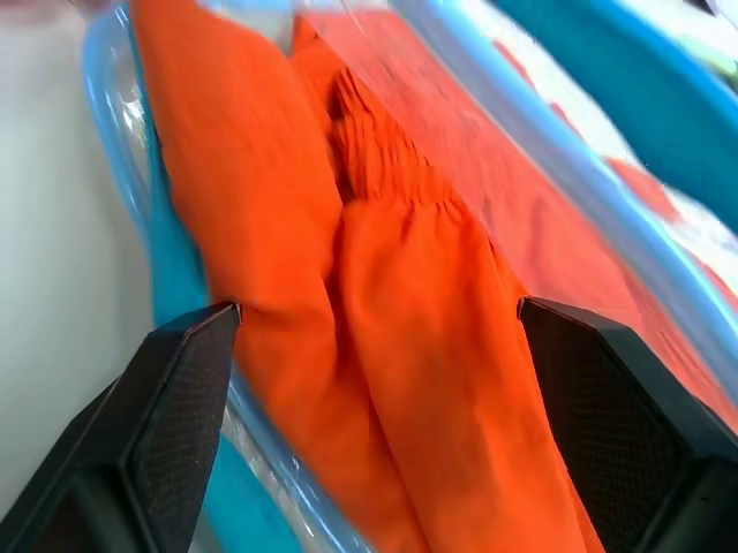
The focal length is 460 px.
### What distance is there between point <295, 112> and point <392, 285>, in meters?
Around 0.055 meters.

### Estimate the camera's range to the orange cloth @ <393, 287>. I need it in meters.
Around 0.117 meters.

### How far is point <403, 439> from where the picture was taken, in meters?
Around 0.103 meters.

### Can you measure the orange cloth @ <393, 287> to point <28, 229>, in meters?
Around 0.100 meters.

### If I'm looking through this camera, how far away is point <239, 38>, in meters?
Around 0.118 meters.

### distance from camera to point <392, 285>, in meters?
Around 0.117 meters.

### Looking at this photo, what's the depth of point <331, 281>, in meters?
Around 0.114 meters.

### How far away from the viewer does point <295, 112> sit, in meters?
Around 0.127 meters.

